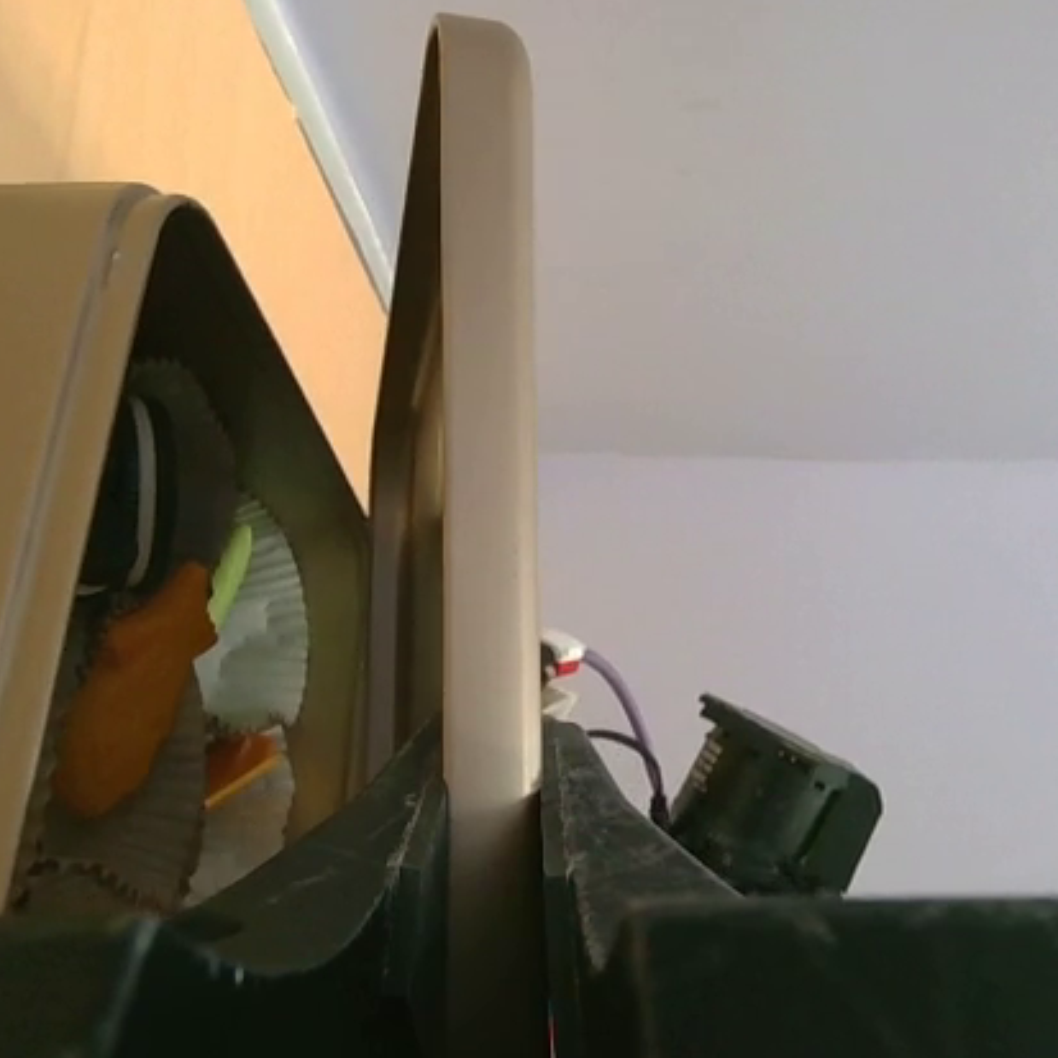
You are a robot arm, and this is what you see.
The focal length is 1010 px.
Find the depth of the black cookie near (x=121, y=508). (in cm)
about 22.4cm
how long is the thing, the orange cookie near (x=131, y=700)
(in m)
about 0.067m
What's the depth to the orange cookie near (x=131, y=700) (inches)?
about 9.3in
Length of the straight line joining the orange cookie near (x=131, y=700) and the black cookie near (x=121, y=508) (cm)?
about 4.5cm
